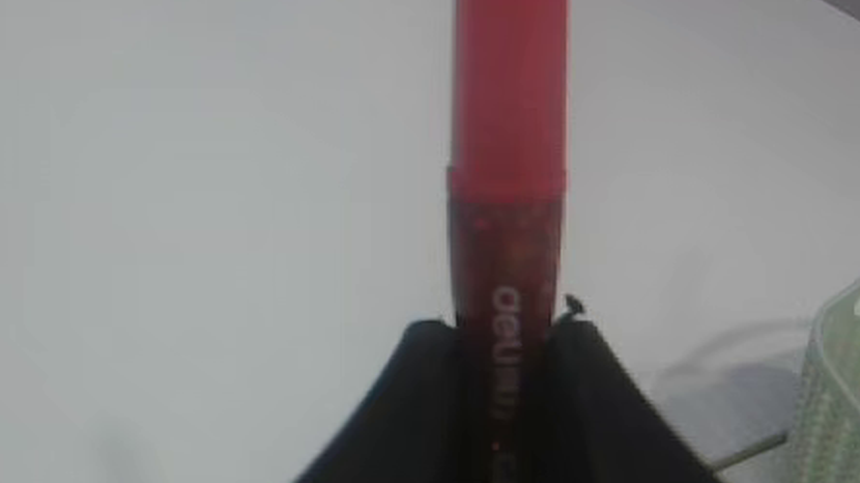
TCP correction for the red glue pen located at (x=513, y=95) (m; count left and up as positive) = [+0.00, +0.04]
